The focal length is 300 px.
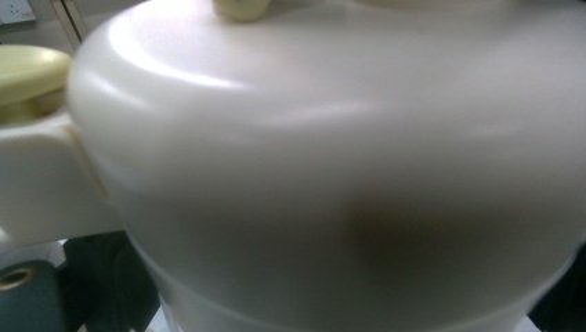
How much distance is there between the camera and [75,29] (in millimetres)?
1049

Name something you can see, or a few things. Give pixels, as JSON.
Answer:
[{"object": "side lug", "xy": [42, 180]}]

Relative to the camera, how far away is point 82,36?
1.07 meters

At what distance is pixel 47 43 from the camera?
1.01m

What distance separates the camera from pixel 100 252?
0.186 feet
